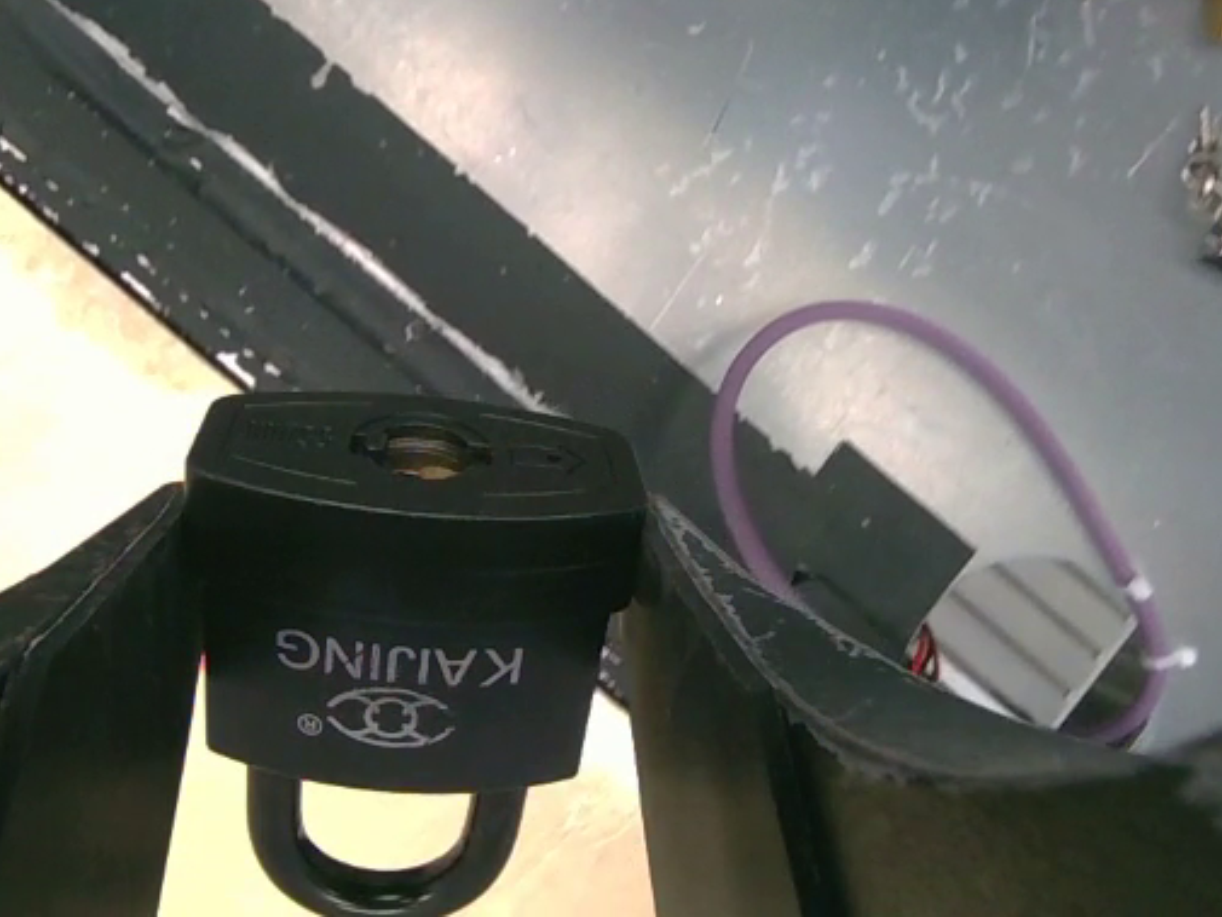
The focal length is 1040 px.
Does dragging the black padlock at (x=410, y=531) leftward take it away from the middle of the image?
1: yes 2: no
1
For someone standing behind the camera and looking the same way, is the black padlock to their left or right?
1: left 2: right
1
